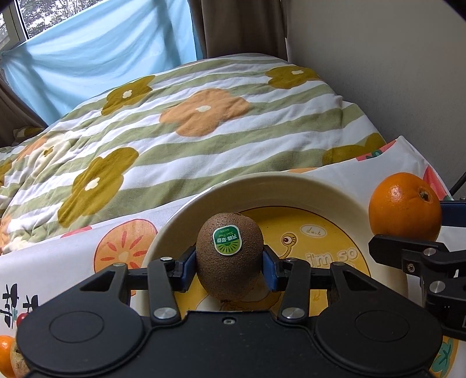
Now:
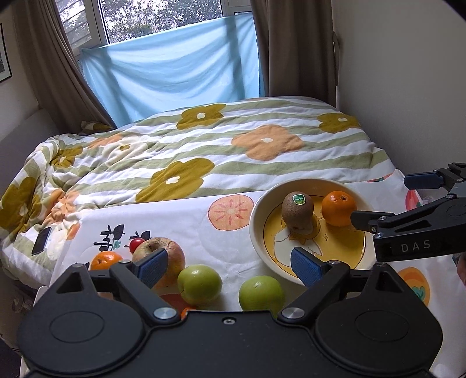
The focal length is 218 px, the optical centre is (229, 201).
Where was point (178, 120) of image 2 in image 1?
[103, 105]
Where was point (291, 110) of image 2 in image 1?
[233, 69]
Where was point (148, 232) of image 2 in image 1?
[36, 296]
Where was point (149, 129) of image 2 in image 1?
[73, 123]
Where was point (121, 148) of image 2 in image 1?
[45, 153]
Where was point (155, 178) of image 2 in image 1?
[76, 184]
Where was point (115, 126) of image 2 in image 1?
[46, 126]
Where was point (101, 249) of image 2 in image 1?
[6, 319]
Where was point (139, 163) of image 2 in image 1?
[62, 168]
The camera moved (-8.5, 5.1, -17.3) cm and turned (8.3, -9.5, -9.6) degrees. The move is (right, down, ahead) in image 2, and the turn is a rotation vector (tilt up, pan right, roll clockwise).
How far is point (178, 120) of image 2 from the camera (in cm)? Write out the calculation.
Match in image 1: (103, 105)
Lens distortion: too large to triangulate
Depth ≈ 114.6 cm
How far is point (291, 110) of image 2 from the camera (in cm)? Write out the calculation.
Match in image 1: (233, 69)
Lens distortion: too large to triangulate
Depth ≈ 103.4 cm
